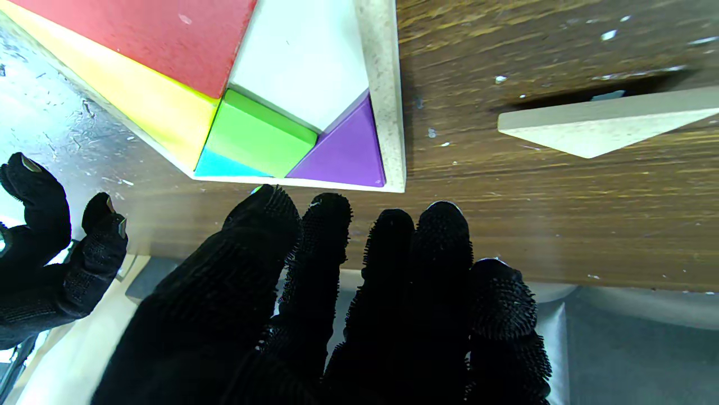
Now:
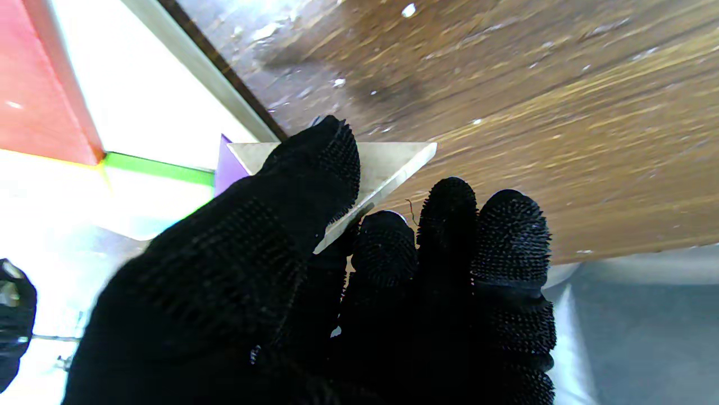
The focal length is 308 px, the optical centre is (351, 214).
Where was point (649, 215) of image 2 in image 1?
[669, 257]
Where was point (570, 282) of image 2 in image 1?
[565, 301]
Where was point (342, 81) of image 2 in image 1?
[502, 83]
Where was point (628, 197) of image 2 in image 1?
[663, 238]
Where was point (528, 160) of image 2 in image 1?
[606, 188]
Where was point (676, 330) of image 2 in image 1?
[650, 359]
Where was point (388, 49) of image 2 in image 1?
[563, 66]
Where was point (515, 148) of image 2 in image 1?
[603, 175]
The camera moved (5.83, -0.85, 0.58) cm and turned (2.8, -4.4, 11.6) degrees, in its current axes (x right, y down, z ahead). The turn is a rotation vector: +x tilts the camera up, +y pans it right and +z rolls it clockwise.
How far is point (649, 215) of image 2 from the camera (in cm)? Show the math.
In image 1: (669, 257)
Lens distortion: small
Corrected for the turn = (669, 257) rotated by (-2.8, 4.4, -11.6) degrees = (727, 203)
Shift in x = 727 - 649 = 78 px
Pixels from centre = 727 - 351 = 376 px
Depth = (focal length * move right - pixels from centre * move ahead) / shift = (308 * 5.83 - 376 * 0.58) / 78 = (1795.64 - 218.08) / 78 = 1577.56 / 78 = 20.2 cm
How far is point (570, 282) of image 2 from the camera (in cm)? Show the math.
In image 1: (565, 301)
Lens distortion: small
Corrected for the turn = (565, 301) rotated by (-2.8, 4.4, -11.6) degrees = (621, 272)
Shift in x = 621 - 570 = 51 px
Pixels from centre = 621 - 351 = 270 px
Depth = (focal length * move right - pixels from centre * move ahead) / shift = (308 * 5.83 - 270 * 0.58) / 51 = (1795.64 - 156.6) / 51 = 1639.04 / 51 = 32.1 cm
